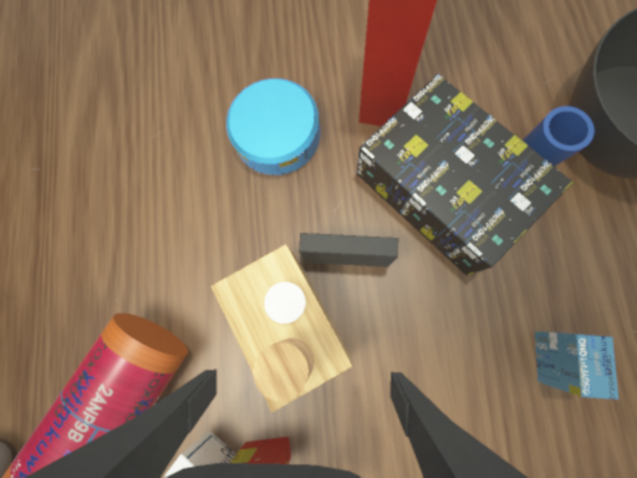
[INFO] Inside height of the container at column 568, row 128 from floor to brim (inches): 2.3
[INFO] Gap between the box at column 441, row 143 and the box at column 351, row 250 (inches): 1.3
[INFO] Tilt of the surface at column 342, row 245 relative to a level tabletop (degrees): 0
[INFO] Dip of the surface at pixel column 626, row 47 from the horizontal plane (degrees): 72
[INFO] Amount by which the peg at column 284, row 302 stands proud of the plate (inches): 0.4
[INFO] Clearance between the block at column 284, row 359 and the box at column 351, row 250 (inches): 0.2
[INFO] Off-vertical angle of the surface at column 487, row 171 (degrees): 90
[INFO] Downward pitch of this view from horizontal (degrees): 78
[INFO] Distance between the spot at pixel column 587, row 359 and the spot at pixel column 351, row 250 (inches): 7.0
